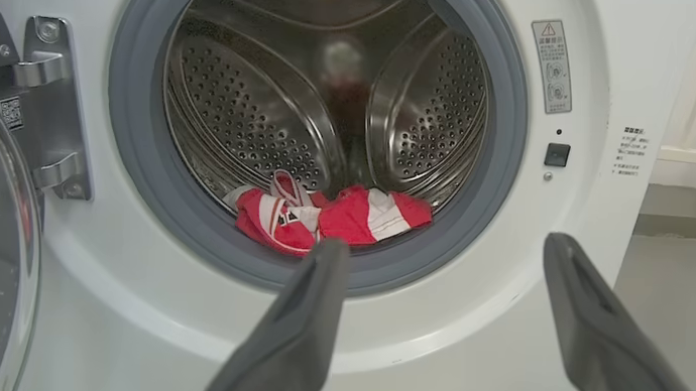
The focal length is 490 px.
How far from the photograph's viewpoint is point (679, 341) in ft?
3.02

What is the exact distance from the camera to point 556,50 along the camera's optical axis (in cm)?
40.4

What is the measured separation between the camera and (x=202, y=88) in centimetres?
82.0

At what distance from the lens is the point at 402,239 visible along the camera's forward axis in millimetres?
524

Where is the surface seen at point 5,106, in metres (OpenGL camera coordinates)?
(-0.220, 0.058, -0.369)

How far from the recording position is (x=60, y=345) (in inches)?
19.81

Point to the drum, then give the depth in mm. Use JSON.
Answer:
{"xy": [260, 114], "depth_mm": 831}

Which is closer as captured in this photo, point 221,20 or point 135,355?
point 135,355

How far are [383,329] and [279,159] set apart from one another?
1.366 feet

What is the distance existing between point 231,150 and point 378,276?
1.465 feet

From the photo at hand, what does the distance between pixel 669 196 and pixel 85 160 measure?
1.70m

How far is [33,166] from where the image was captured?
1.334 feet

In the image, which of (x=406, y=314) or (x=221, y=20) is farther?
(x=221, y=20)

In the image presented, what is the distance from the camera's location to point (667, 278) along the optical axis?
1.15 metres

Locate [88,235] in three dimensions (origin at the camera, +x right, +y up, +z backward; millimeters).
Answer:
(-220, -35, -478)

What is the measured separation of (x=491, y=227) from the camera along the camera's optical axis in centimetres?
47.7

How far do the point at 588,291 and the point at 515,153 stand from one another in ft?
1.25

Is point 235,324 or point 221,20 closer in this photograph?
point 235,324
